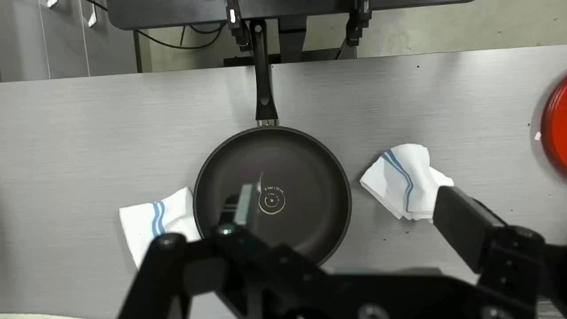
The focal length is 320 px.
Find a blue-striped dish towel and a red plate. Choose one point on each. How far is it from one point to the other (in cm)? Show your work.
Blue-striped dish towel: at (400, 180), depth: about 68.3 cm
Red plate: at (554, 121), depth: about 63.5 cm
Difference in the image plane: about 30.6 cm
Depth difference = 68.3 - 63.5 = 4.8 cm
Straight-line distance = sqrt(difference in the image plane^2 + depth difference^2) = sqrt(30.6^2 + 4.8^2) = 31.0 cm
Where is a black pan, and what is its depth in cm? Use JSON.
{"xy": [272, 155], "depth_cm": 68.5}
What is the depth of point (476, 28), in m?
1.46
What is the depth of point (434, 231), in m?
0.70
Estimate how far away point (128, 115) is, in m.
0.70
